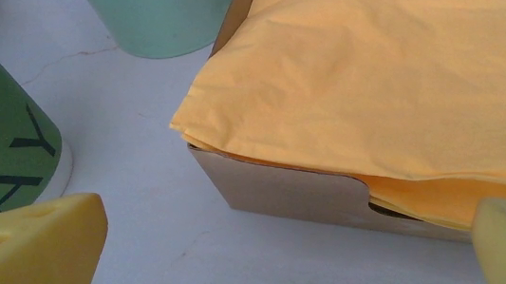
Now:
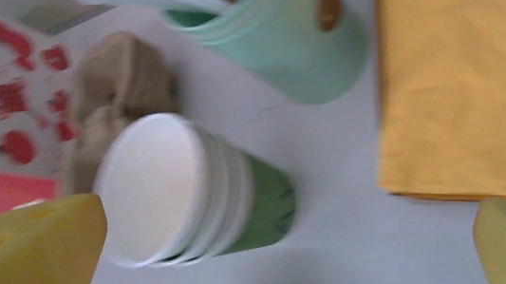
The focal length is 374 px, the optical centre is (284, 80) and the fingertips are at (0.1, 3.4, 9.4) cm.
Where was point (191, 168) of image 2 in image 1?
out of view
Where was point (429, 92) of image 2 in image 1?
[301, 31]
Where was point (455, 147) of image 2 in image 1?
[315, 102]
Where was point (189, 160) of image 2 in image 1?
out of view
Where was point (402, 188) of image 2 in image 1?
[213, 141]
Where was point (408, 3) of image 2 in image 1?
out of view
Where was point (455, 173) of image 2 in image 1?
[306, 135]
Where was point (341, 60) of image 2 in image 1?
out of view
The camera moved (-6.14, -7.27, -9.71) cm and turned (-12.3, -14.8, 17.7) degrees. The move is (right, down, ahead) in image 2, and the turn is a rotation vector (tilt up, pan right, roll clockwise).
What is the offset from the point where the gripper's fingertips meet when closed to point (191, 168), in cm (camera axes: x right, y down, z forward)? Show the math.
Same point in image 1: out of view, so can't triangulate
Estimated depth: about 21.9 cm
Right of the camera = (x - centre x) * depth / focal length = (191 - 284) * 21.9 / 374 = -5.4 cm
Down from the camera = (y - centre y) * depth / focal length = (168 - 80) * 21.9 / 374 = 5.2 cm
From the fingertips = (right, down, depth) - fingertips = (-5.4, 5.2, 21.9) - (0.1, 3.4, 9.4) = (-5.5, 1.8, 12.5) cm
Is that point where the fingertips would close? no
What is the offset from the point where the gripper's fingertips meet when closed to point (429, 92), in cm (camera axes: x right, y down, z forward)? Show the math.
Same point in image 1: (301, 31)
Lens distortion: small
With the camera's turn undone = (301, 31) rotated by (12.3, 14.8, -17.7) degrees = (373, -77)
Disparity in y = -77 - 92 = -169 px
Pixels from centre = -77 - 80 = -157 px
Depth = (focal length * move down - pixels from centre * move ahead) / disparity = (374 * (-7.27) - (-157) * (-9.71)) / (-169) = (-2718.98 - 1524.47) / (-169) = -4243.45 / (-169) = 25.1 cm
Right of the camera = (x - centre x) * depth / focal length = (429 - 284) * 25.1 / 374 = 9.7 cm
Down from the camera = (y - centre y) * depth / focal length = (92 - 80) * 25.1 / 374 = 0.8 cm
From the fingertips = (right, down, depth) - fingertips = (9.7, 0.8, 25.1) - (0.1, 3.4, 9.4) = (9.6, -2.6, 15.7) cm
Is that point where the fingertips would close? no
